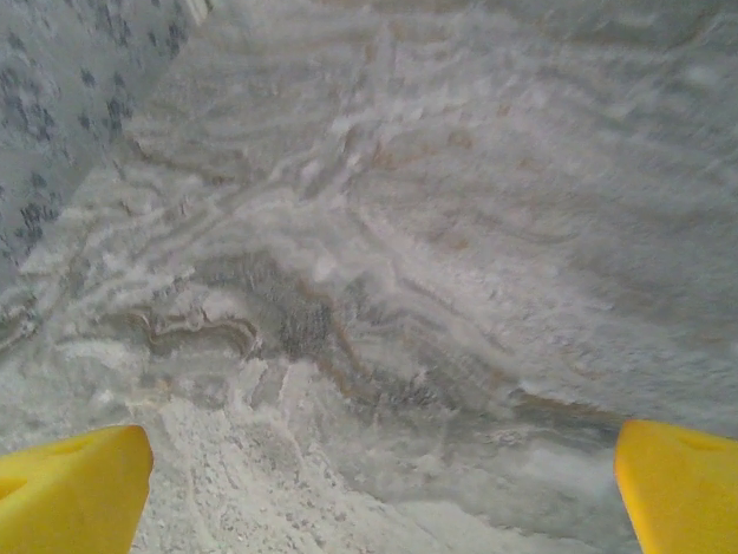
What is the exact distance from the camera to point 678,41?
278 mm

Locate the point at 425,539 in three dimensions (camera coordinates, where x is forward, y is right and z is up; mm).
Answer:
(157, 19, -89)

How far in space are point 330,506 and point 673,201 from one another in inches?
8.00

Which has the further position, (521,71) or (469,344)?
(521,71)

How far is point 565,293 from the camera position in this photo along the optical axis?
0.651 ft

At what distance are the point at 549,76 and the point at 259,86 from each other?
0.194m

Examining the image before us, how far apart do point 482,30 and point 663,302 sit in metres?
0.229

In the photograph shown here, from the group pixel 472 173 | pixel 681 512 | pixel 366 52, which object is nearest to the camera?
pixel 681 512

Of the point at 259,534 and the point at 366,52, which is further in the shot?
the point at 366,52

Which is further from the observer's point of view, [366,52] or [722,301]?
[366,52]

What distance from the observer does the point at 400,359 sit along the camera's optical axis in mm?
195

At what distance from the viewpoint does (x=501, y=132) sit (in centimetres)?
26.0

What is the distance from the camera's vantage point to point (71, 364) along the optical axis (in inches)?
8.75

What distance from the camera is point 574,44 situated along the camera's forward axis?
294mm

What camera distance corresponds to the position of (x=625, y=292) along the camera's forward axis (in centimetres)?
19.4

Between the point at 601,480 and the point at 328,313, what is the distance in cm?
12.5

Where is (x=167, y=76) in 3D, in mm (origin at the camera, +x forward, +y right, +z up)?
(355, -156, 155)

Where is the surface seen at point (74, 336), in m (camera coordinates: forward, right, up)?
(0.231, -0.147, -0.030)

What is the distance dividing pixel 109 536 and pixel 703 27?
1.246ft

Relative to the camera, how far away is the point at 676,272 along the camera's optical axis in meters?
0.195

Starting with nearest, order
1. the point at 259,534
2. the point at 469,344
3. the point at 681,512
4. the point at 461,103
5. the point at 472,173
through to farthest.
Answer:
1. the point at 681,512
2. the point at 259,534
3. the point at 469,344
4. the point at 472,173
5. the point at 461,103

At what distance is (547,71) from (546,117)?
44 mm

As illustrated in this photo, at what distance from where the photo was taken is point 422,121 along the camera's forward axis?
0.276 metres
